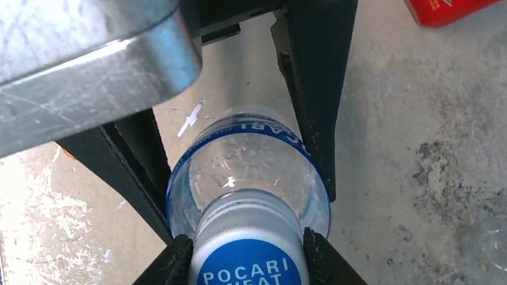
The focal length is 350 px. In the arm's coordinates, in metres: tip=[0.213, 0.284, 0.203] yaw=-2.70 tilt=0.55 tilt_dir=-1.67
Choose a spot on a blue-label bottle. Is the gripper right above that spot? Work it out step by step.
Blue-label bottle: at (251, 156)
Spot straight below the gripper: (247, 250)
Gap right in the picture ≈ 0.009 m
Gap up in the picture ≈ 0.024 m
Picture right, in the arm's axes = (cos(yaw), sin(yaw)) = (cos(-2.70), sin(-2.70)) = (-0.904, -0.427)
Picture up, in the arm's axes = (-sin(yaw), cos(yaw)) = (0.427, -0.904)
Move = gap right · picture right + gap up · picture up = 0.009 · (-0.904, -0.427) + 0.024 · (0.427, -0.904) = (0.002, -0.026) m
Goal = tip + move = (0.213, 0.284) + (0.002, -0.026) = (0.215, 0.258) m
Distance to move = √(0.002² + (-0.026)²) = 0.026 m
Lined up (within 0.02 m)? 0.026 ≥ 0.02, so no
